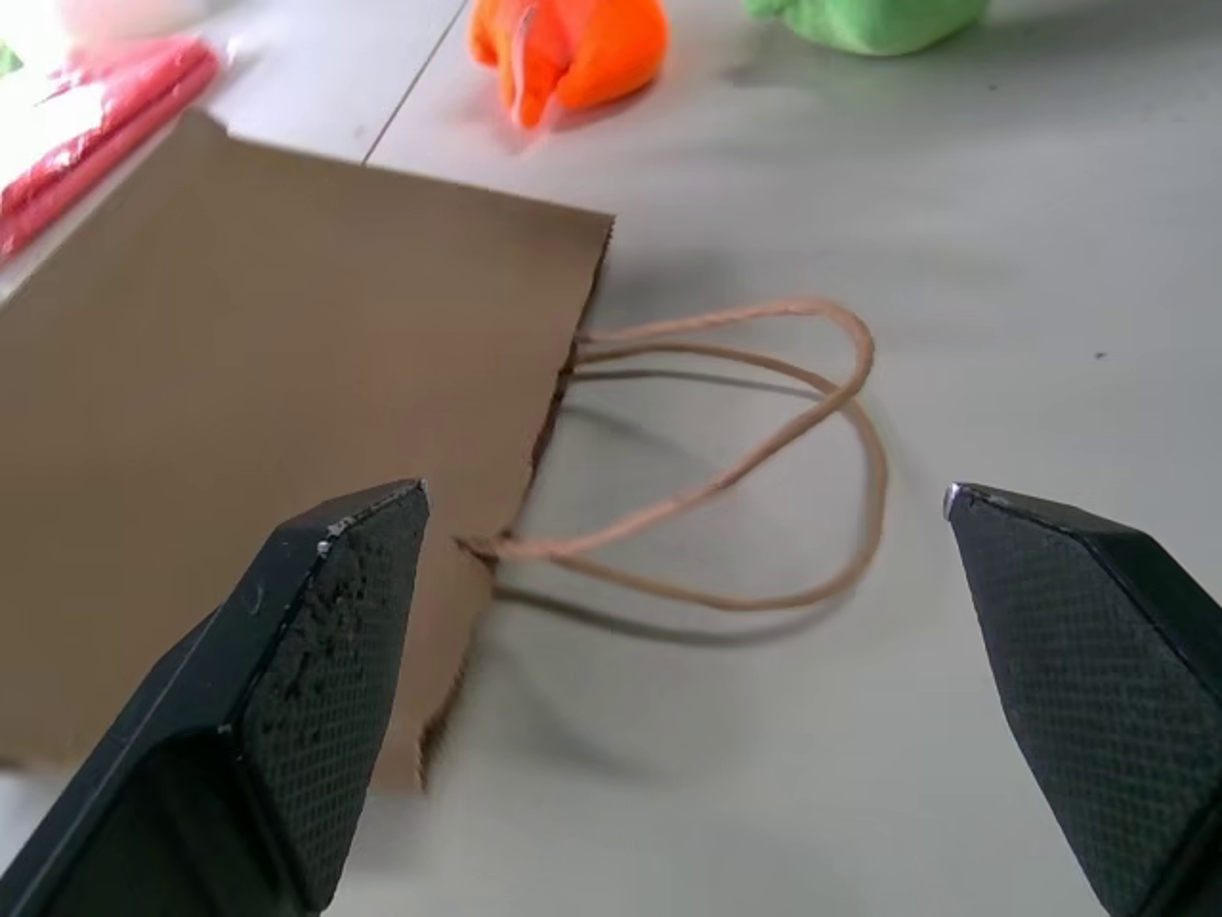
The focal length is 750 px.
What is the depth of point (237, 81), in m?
0.486
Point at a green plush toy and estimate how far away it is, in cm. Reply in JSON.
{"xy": [871, 29], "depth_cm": 27.7}
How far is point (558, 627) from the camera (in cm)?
18.7
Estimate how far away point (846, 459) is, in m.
0.191
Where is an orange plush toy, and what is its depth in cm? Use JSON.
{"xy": [583, 52], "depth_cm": 31.9}
